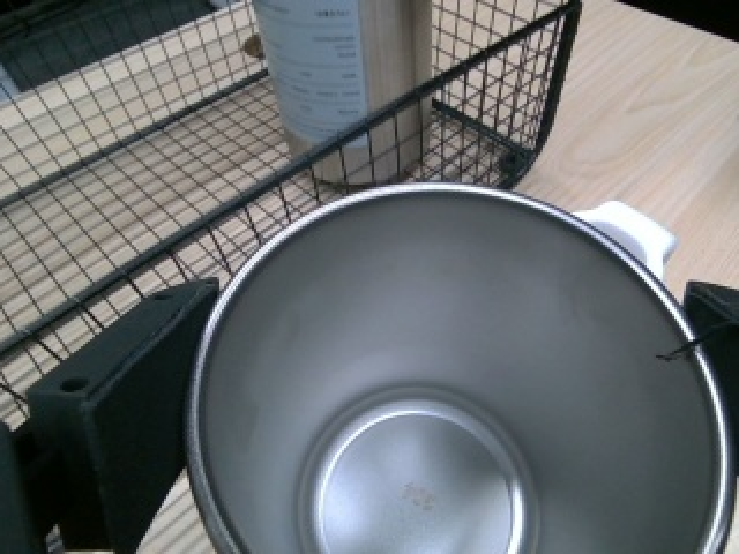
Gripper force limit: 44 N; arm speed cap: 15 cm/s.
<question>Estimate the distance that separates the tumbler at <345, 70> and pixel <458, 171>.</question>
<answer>Around 10.0cm, point to point.</answer>
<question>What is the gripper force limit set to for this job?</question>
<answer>The gripper force limit is 44 N.</answer>
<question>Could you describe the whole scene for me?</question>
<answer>An open metal cup with a shiny rim is seen from above, between two black gripper fingers. Behind it, a black wire basket rests on a light wood-grain surface, and a cylindrical container with a pale printed label stands at the basket. A small white object peeks out from behind the cup's rim.</answer>
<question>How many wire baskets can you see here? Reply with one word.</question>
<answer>One</answer>
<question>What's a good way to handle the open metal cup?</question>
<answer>Grip it gently on opposite sides of its outer wall and keep it upright.</answer>
